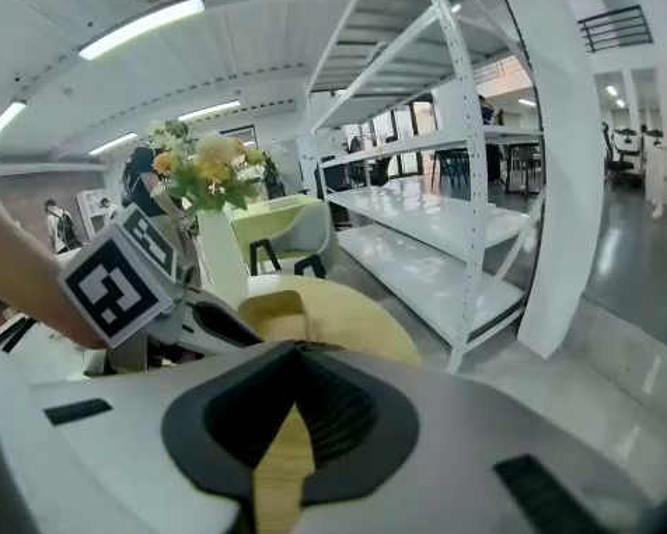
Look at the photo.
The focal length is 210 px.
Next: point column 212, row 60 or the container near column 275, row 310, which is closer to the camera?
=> The container near column 275, row 310 is nearer the lens.
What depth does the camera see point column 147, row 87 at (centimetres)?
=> I'd estimate 166.2 centimetres.
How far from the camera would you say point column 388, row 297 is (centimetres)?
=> Close to 158.5 centimetres.
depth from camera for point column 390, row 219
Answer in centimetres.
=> Somewhere near 119.7 centimetres.
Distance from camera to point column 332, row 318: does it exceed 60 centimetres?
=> no
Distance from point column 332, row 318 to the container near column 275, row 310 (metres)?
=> Looks like 0.102 metres.
